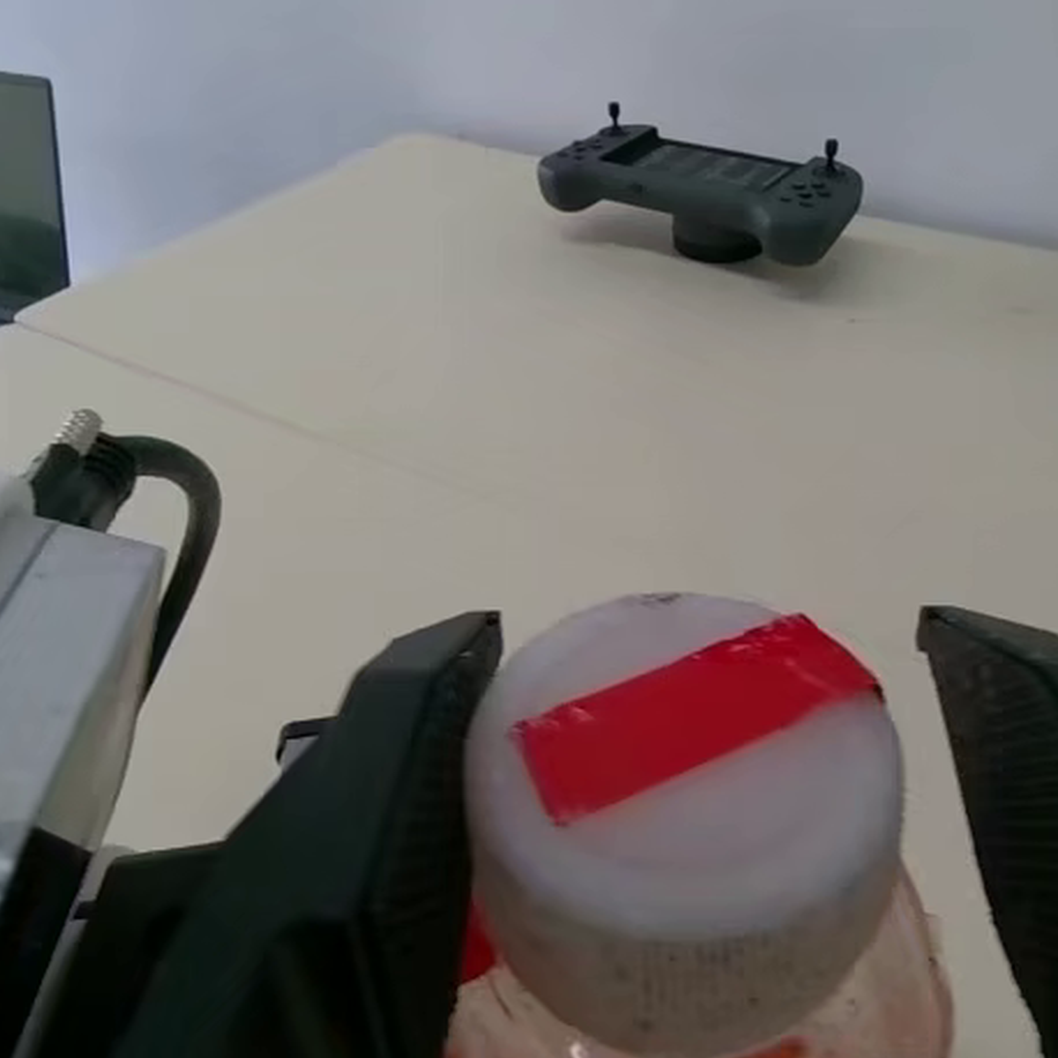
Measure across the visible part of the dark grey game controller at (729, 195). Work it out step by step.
Physical span: about 20.8 cm
Opposite edges: (539, 163), (853, 216)
Apparent span = sqrt((853 - 539)^2 + (216 - 163)^2) = 318 px
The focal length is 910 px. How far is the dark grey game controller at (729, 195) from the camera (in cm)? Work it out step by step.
Distance from the camera = focal length * physical span / apparent span = 910 * 20.8 / 318 = 59.5 cm
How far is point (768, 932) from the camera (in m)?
0.071
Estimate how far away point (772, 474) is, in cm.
42.0
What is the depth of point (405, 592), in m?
0.373
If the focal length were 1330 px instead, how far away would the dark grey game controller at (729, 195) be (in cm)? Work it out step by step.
Distance from the camera = focal length * physical span / apparent span = 1330 * 20.8 / 318 = 87.0 cm
